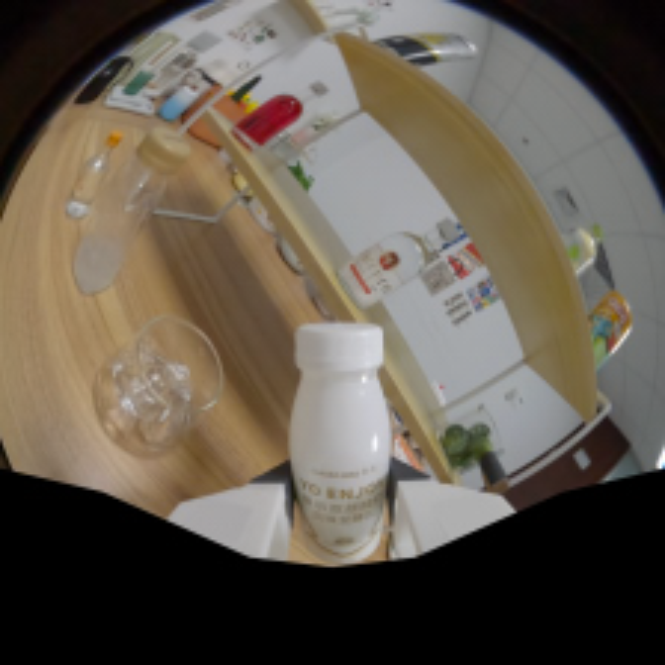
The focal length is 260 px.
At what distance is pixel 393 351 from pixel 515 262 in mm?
162

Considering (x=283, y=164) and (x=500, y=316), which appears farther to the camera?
(x=500, y=316)

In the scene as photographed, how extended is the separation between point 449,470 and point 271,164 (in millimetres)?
361

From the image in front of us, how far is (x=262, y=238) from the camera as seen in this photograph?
54.3cm

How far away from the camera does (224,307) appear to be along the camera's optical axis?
31.6cm

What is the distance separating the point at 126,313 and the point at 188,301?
0.290 ft

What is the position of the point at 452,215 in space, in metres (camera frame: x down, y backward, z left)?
(-0.925, -1.706, -0.931)

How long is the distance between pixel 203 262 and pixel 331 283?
0.783ft

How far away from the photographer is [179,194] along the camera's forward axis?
33.0 cm

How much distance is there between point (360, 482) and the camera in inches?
3.40

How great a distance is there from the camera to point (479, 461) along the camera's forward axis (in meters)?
0.183

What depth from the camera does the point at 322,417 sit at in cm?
8.7

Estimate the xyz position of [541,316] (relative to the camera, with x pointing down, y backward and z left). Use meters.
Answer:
(-0.019, -0.205, -0.220)

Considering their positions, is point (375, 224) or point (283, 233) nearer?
point (283, 233)

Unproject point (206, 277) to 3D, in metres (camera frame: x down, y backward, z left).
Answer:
(-0.076, -0.311, 0.168)

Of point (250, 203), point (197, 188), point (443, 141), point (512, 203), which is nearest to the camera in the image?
point (512, 203)

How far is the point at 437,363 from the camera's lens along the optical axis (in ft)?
6.584

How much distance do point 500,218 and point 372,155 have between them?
2.036m

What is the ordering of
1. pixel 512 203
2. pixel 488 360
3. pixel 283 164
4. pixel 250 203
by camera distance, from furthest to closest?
pixel 488 360 > pixel 250 203 > pixel 283 164 > pixel 512 203

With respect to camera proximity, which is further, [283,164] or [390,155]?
[390,155]

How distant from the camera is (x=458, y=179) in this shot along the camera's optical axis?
0.216 meters

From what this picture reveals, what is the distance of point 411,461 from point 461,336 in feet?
5.145

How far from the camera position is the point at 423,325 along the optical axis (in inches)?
77.30
